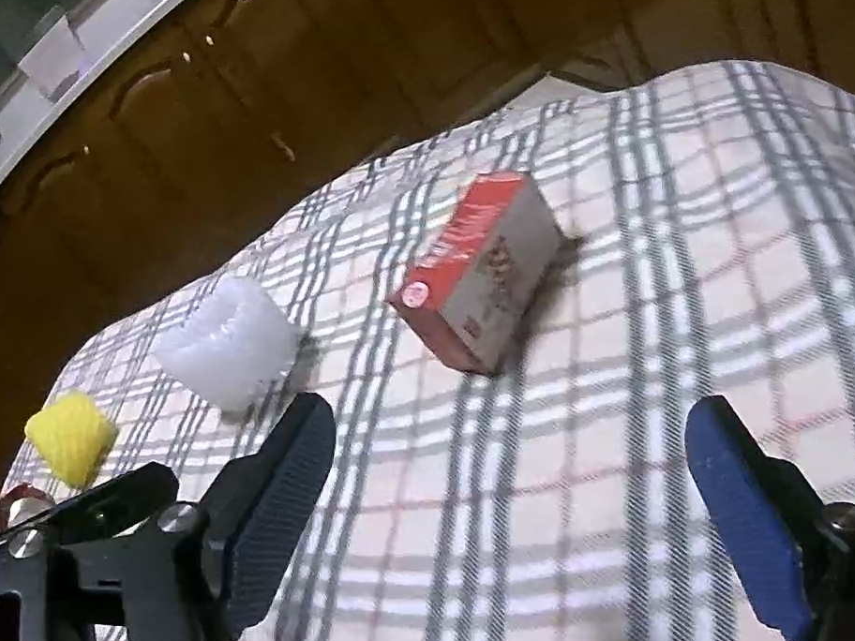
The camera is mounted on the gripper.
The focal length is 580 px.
Lengthwise, the red carton at [464, 296] comes in at around 9 cm.
The estimated width of the red carton at [464, 296] is 5 cm.
The depth of the red carton at [464, 296] is 24 cm.
